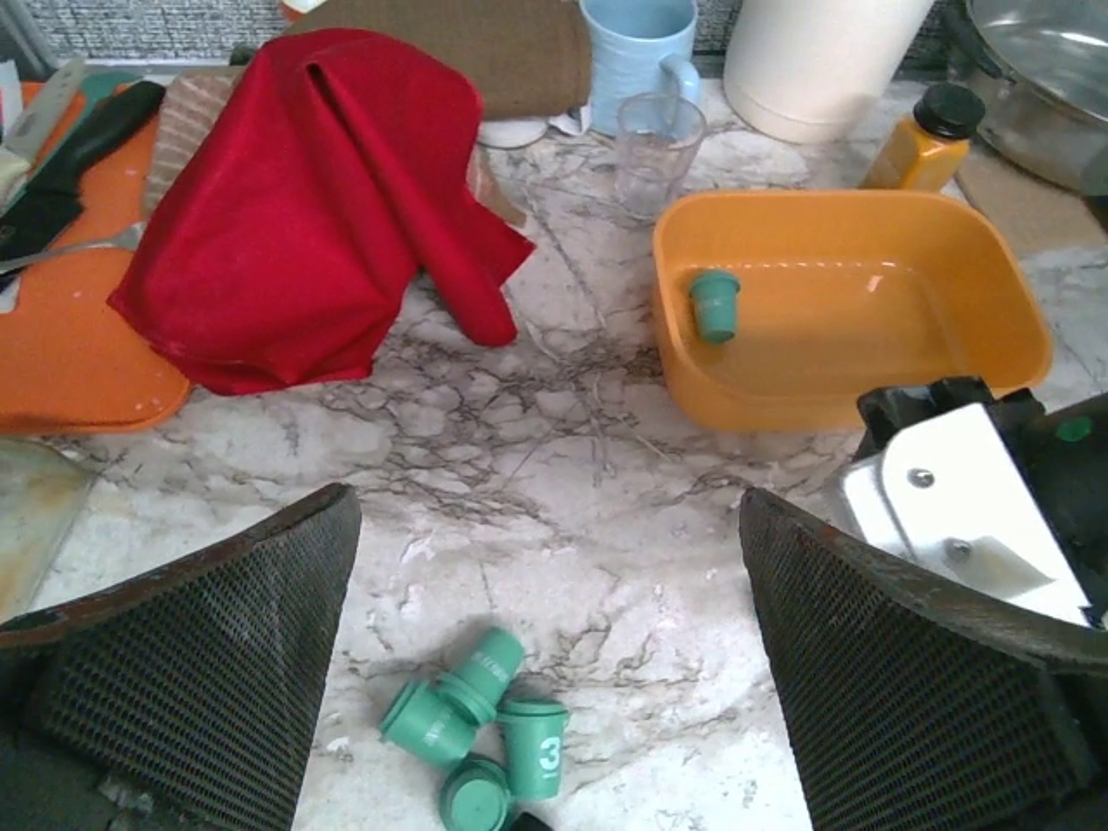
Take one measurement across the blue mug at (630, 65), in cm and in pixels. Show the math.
Physical size ≈ 7.3 cm
Edge pixels: (592, 67), (690, 63)
Apparent size = √((690 − 592)² + (67 − 63)²) = 98 px
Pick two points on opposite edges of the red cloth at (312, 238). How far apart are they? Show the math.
Physical size ≈ 19.6 cm
Edge pixels: (268, 44), (344, 378)
Apparent size = √((344 − 268)² + (378 − 44)²) = 343 px
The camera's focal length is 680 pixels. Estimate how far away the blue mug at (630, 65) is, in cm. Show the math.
Distance from the camera = focal length × physical size / apparent size = 680 × 7.3 / 98 = 50.7 cm
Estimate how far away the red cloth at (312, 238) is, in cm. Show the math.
Distance from the camera = focal length × physical size / apparent size = 680 × 19.6 / 343 = 38.9 cm
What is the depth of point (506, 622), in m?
0.379
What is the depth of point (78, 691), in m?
0.064
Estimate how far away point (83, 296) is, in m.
0.450
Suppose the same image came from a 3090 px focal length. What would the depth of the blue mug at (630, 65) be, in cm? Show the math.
Distance from the camera = focal length × physical size / apparent size = 3090 × 7.3 / 98 = 230.2 cm
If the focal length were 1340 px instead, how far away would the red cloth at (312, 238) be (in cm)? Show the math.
Distance from the camera = focal length × physical size / apparent size = 1340 × 19.6 / 343 = 76.6 cm
